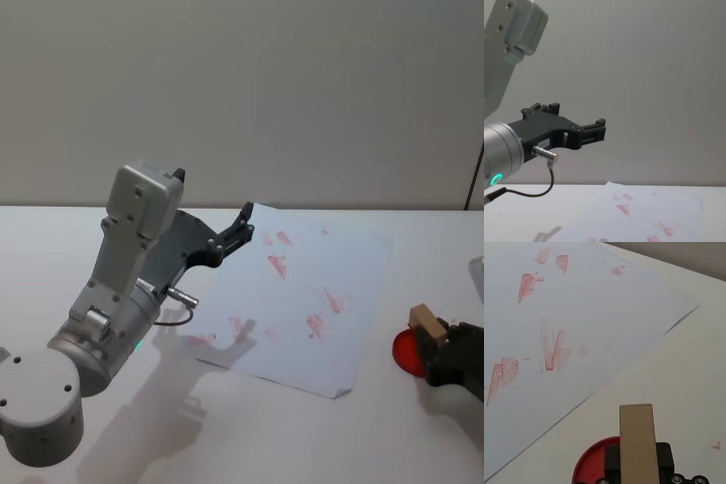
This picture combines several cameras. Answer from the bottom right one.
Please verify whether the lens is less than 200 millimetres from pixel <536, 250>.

no

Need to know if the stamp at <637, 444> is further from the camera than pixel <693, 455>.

no

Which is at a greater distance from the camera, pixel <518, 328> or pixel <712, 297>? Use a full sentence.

Between pixel <518, 328> and pixel <712, 297>, the greater distance from the camera belongs to pixel <712, 297>.

